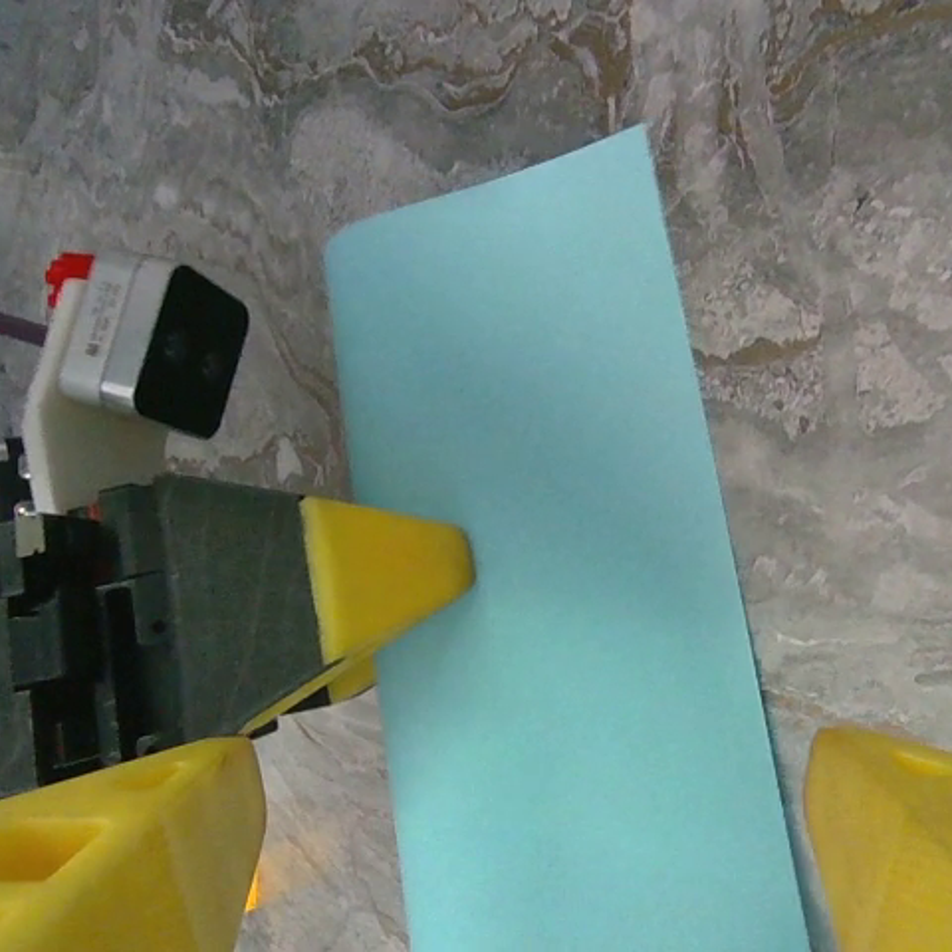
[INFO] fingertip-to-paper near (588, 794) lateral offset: Right by 13 millimetres
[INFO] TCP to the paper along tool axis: 61 millimetres
